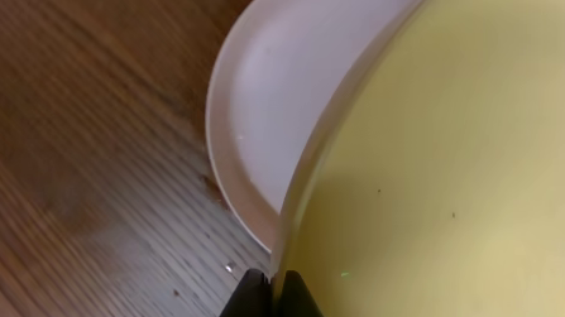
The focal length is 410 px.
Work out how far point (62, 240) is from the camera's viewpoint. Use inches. 10.8
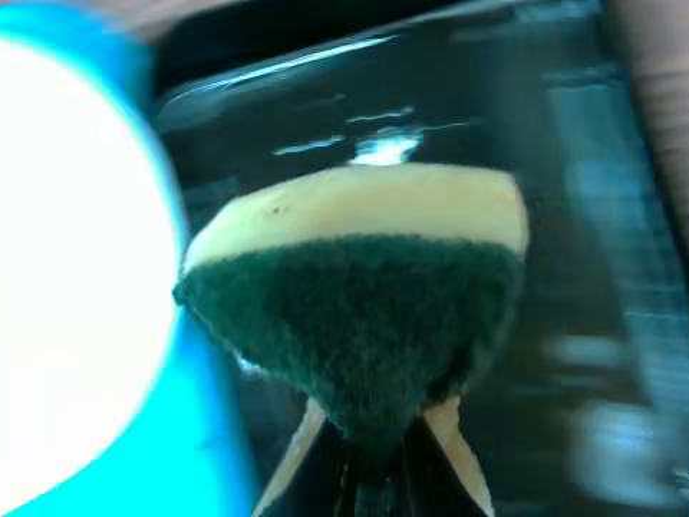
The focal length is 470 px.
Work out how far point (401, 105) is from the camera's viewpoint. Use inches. 7.8
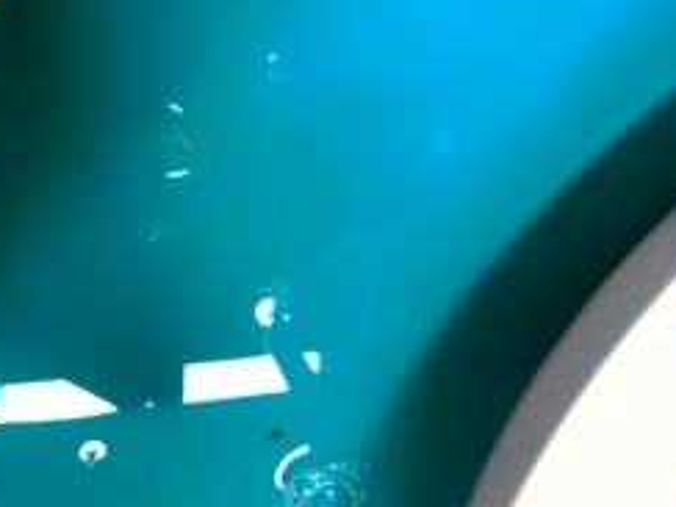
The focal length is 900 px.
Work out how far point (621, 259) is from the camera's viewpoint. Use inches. 4.9
